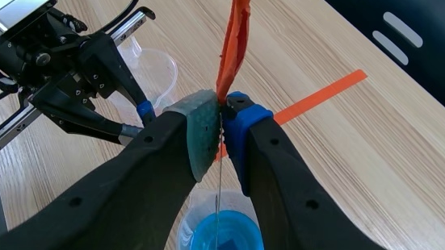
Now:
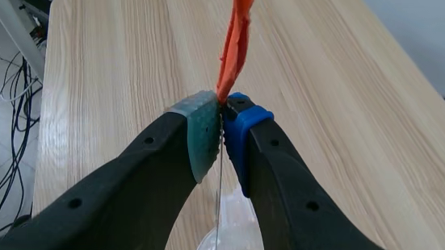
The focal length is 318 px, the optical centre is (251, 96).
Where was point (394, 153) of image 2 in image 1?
[261, 18]
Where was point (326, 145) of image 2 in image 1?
[209, 22]
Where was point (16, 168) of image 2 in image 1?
out of view
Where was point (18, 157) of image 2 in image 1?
out of view
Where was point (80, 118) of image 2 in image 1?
hidden
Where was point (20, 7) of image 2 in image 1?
out of view
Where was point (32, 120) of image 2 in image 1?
out of view
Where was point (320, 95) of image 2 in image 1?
out of view
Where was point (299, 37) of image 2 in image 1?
out of view
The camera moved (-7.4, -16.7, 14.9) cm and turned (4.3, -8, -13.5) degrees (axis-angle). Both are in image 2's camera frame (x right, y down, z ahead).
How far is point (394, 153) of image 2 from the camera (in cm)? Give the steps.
In image 1: (261, 18)
Lens distortion: small
Corrected for the turn = (261, 18) rotated by (-4.3, 8, 13.5) degrees = (320, 51)
Disparity in y = 51 - 153 = -102 px
Pixels from centre = 51 - 96 = -45 px
Depth = (focal length * move down - pixels from centre * move ahead) / disparity = (318 * (-16.7) - (-45) * 14.9) / (-102) = (-5310.6 - (-670.5)) / (-102) = -4640.1 / (-102) = 45.5 cm
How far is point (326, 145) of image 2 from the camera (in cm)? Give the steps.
In image 1: (209, 22)
Lens distortion: small
Corrected for the turn = (209, 22) rotated by (-4.3, 8, 13.5) degrees = (269, 44)
Disparity in y = 44 - 145 = -101 px
Pixels from centre = 44 - 96 = -52 px
Depth = (focal length * move down - pixels from centre * move ahead) / disparity = (318 * (-16.7) - (-52) * 14.9) / (-101) = (-5310.6 - (-774.8)) / (-101) = -4535.8 / (-101) = 44.9 cm
